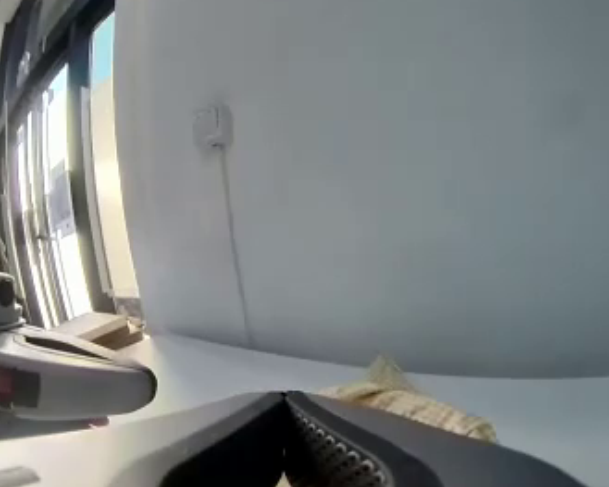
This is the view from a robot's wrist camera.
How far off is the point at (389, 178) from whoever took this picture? Depth: 46.6 centimetres.
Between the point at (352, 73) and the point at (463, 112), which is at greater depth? It would be the point at (352, 73).
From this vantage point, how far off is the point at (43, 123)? Estimated at 160.9 centimetres.
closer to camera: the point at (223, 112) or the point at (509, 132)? It looks like the point at (509, 132) is nearer.
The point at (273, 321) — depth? Around 59.4 centimetres.
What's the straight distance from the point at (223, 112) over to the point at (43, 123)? 222.3 centimetres or so.
